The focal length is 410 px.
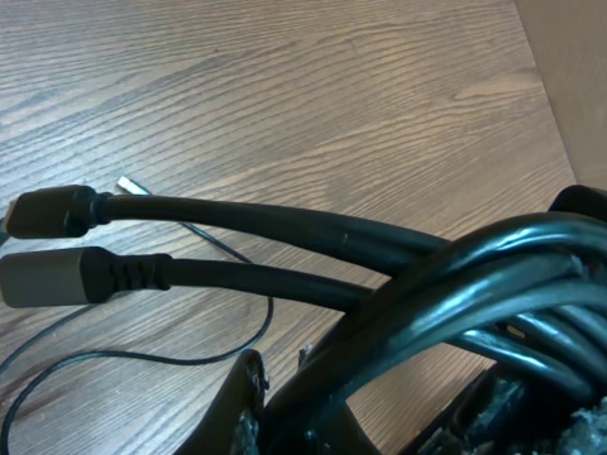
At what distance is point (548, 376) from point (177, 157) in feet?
1.192

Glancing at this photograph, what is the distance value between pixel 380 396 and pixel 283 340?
143 mm

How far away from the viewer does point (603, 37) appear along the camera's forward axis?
665 millimetres

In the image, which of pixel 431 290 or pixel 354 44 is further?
pixel 354 44

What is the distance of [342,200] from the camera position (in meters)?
0.477

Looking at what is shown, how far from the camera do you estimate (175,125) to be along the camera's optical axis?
1.262 ft

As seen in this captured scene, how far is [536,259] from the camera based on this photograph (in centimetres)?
6.7

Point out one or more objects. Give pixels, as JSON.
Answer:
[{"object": "thin cord", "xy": [137, 357]}]

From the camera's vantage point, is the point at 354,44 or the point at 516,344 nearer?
the point at 516,344

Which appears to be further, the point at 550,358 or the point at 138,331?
the point at 138,331

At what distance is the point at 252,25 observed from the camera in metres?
0.444

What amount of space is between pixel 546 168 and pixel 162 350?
0.685m

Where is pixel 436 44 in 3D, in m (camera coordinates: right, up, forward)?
(0.194, 0.267, 0.604)

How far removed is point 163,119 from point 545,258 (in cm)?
37.1

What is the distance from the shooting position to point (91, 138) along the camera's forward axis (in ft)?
1.132

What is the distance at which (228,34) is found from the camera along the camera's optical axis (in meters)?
0.427

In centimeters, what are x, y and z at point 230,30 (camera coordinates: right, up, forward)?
(-7.7, 20.7, 42.9)

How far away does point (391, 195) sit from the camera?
51.9 cm
